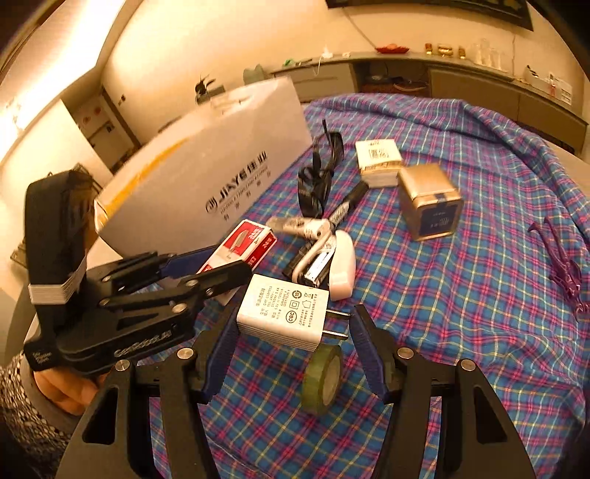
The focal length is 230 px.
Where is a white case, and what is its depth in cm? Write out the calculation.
Location: (340, 265)
Edge pixels: (330, 265), (356, 267)
Span in pixels = √((356 − 330)² + (267 − 265)²) = 26 px
Real span ≈ 2.1 cm
Distance = focal length × real span / span in pixels = 230 × 2.1 / 26 = 18.6 cm
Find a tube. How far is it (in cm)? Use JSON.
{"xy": [298, 224], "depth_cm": 20.8}
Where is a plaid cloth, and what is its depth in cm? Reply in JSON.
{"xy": [460, 331], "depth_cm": 11.8}
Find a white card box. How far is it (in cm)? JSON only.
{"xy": [377, 162], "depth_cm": 22.5}
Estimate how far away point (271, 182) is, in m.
0.297
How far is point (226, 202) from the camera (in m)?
0.253
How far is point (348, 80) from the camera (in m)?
1.116
